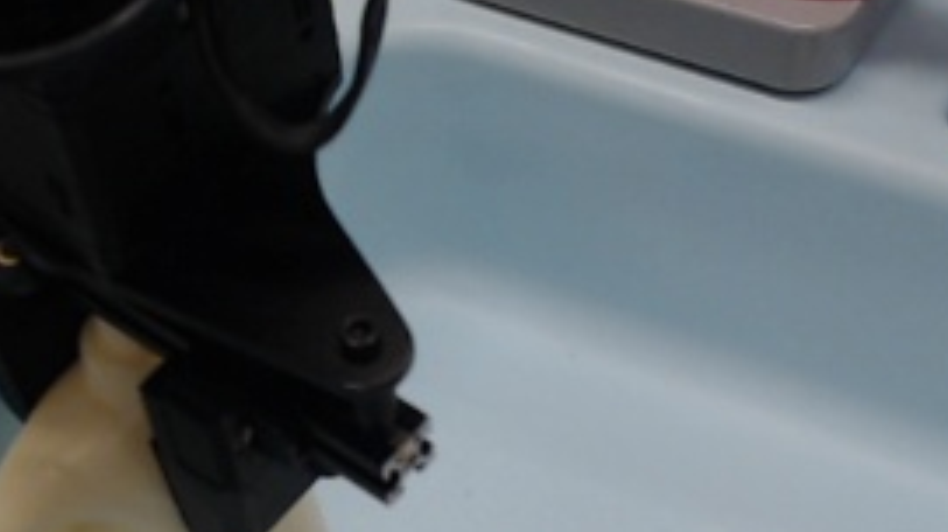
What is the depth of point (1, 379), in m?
0.323
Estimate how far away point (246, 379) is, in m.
0.276
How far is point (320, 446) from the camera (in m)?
0.277
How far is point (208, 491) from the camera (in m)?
0.290
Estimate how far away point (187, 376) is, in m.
0.278
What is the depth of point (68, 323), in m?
0.325
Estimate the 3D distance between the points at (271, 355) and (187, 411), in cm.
2.0
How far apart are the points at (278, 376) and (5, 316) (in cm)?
5.4
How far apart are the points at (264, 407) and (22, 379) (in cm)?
5.8
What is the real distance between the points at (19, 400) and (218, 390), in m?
0.061
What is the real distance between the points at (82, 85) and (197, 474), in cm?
6.4
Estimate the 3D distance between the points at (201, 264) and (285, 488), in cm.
5.7
